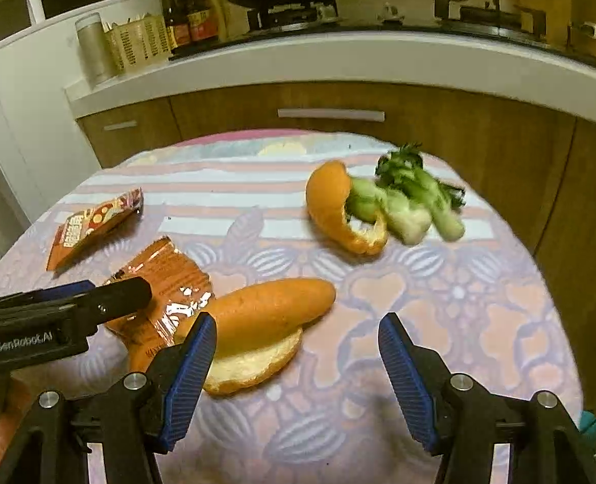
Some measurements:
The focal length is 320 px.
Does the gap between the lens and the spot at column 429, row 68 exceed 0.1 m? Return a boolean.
True

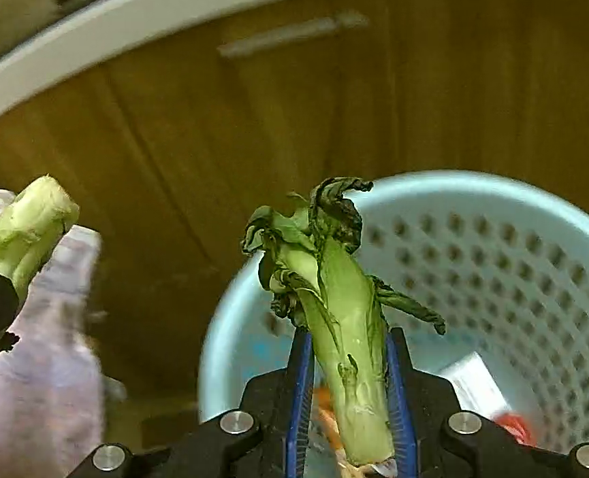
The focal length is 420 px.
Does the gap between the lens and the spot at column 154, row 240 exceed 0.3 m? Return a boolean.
True

